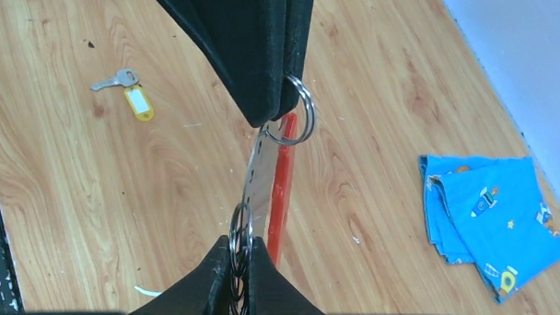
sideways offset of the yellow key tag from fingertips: 14 cm left
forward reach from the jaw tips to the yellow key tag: 30 cm
